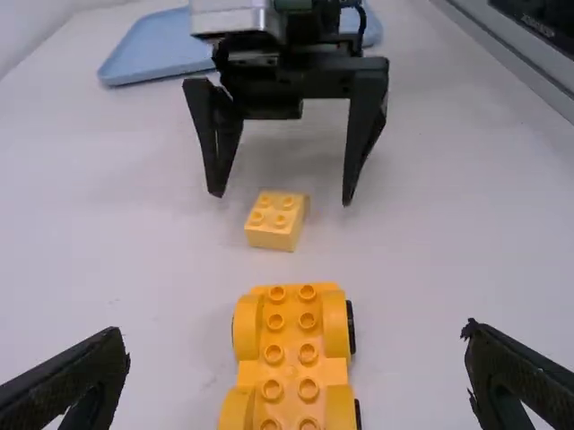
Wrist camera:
the spot at pixel (152, 257) distance to camera: 9.8 inches.
measured depth of the spot at pixel (217, 231): 10.1 inches.
camera-nearest of the spot at pixel (172, 366) and the spot at pixel (526, 180): The spot at pixel (172, 366).
the spot at pixel (30, 346) depth value: 8.3 inches.
